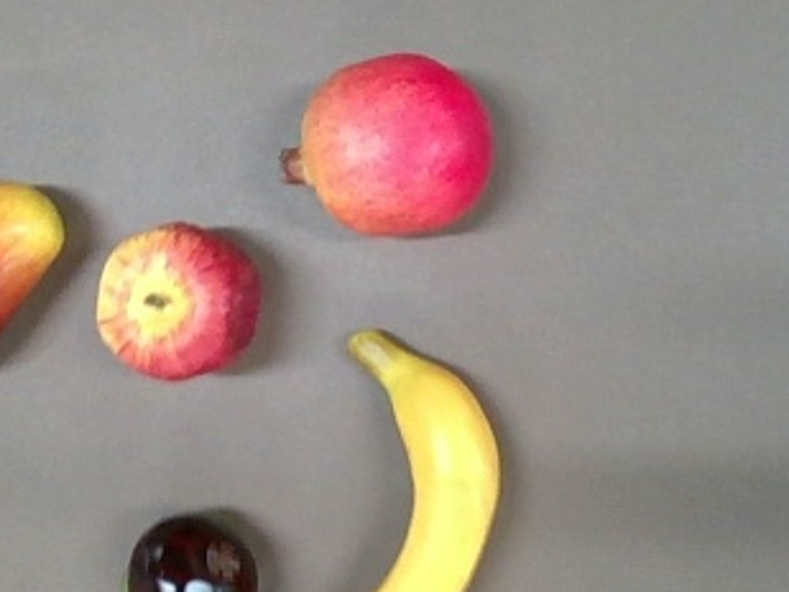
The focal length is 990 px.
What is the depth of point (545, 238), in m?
0.437
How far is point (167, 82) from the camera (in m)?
0.470
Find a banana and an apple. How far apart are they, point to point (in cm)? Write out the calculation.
Banana: at (417, 534), depth ~ 43.0 cm
Apple: at (177, 299), depth ~ 41.0 cm
Gap across the image ~ 14.3 cm
Depth gap = 43.0 - 41.0 = 2.0 cm
Total distance = sqrt(gap across the image**2 + depth gap**2) = sqrt(14.3**2 + 2.0**2) = 14.4 cm
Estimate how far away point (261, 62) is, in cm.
45.8
